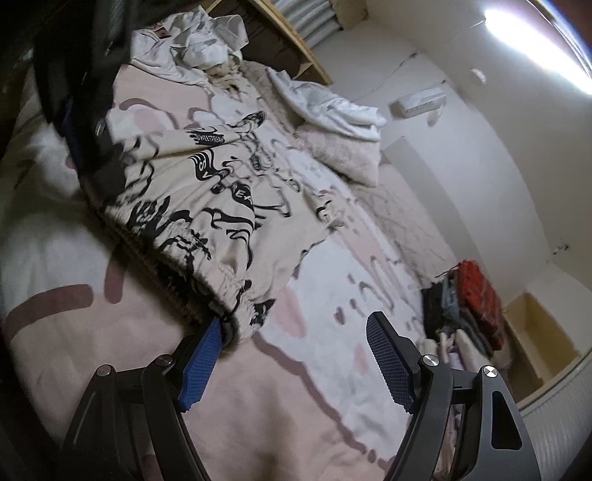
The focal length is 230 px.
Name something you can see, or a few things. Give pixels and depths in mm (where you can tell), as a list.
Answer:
- sweatshirt (229, 207)
- pillow (343, 155): 764 mm

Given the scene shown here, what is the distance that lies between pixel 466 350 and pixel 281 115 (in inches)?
33.21

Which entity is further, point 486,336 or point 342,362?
point 486,336

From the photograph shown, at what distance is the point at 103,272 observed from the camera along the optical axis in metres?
0.09

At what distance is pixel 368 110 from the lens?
0.76m

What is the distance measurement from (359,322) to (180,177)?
0.825 ft

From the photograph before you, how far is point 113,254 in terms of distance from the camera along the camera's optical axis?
0.10 metres

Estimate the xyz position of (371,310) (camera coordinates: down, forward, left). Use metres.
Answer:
(0.086, 0.325, -0.111)

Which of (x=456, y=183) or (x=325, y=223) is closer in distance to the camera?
(x=325, y=223)

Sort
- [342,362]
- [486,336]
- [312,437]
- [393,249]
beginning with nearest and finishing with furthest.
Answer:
[312,437] < [342,362] < [486,336] < [393,249]

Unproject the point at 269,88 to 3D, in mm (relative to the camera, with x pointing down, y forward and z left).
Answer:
(-612, 679, 105)

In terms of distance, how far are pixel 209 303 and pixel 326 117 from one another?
2.564ft

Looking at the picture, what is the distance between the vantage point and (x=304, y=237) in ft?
0.89

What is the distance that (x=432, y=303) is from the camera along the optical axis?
2.005 feet

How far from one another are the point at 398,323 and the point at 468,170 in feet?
3.99

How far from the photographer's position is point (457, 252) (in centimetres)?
118.5

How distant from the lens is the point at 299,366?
0.505 feet

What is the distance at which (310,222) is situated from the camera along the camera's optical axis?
0.32 m
